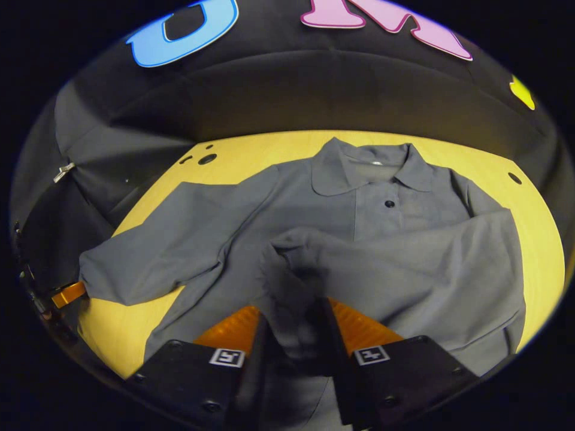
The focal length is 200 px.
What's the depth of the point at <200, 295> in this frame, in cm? Approximately 18.8 cm.
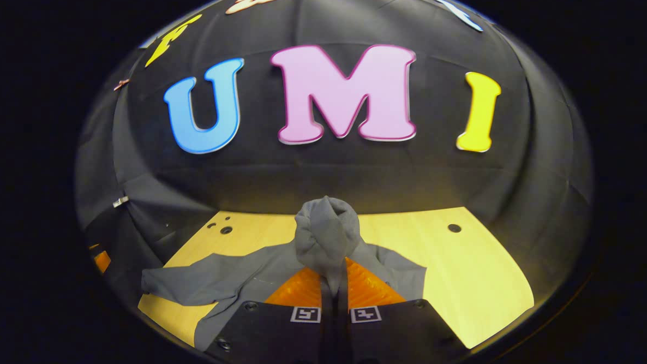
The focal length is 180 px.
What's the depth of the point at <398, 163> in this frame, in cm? Approximately 47.5 cm.
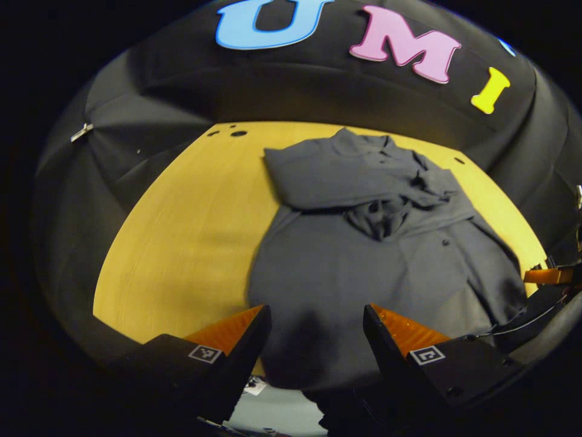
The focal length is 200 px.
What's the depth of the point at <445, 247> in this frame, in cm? Approximately 23.6 cm.
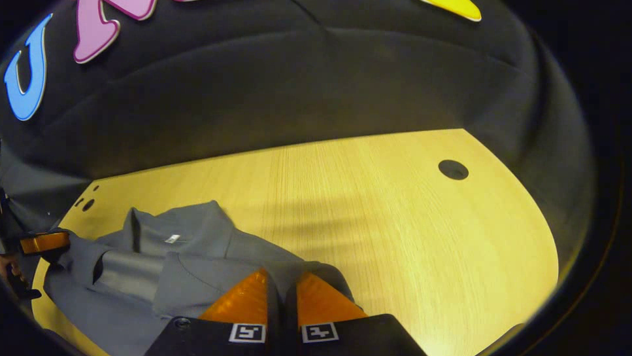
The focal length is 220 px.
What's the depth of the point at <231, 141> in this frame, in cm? Approximately 35.3 cm.
